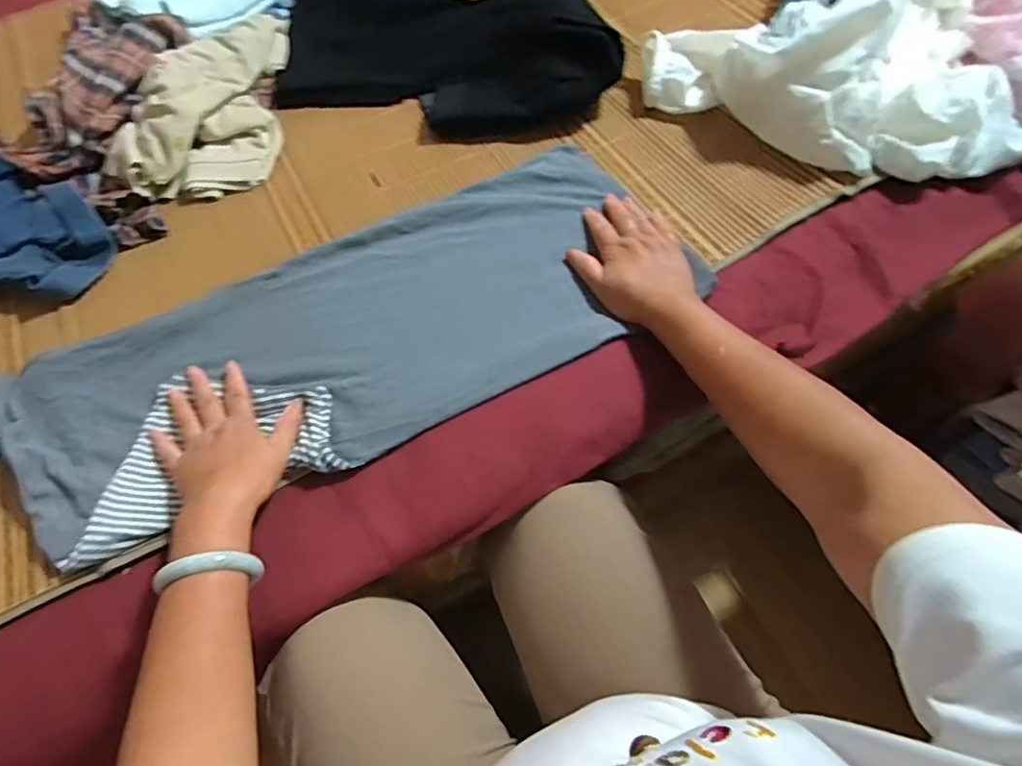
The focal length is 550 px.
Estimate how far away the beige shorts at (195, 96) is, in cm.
71.1
